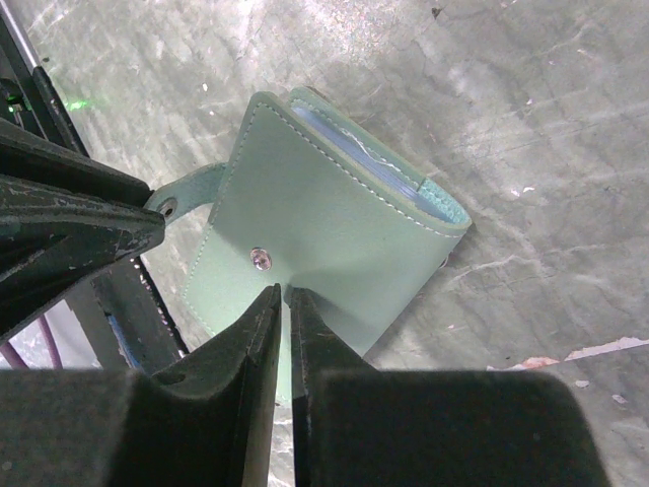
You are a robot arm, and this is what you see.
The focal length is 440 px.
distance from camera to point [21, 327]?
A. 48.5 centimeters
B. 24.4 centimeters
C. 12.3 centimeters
C
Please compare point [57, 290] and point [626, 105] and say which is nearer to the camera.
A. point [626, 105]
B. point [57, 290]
A
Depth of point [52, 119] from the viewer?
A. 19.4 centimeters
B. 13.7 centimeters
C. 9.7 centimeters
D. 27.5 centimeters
D
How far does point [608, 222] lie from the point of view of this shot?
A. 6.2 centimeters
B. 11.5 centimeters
B
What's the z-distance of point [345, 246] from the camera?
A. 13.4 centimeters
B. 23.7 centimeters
A
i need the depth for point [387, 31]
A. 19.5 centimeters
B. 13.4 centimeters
B
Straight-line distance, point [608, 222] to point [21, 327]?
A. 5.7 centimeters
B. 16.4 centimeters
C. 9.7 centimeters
B
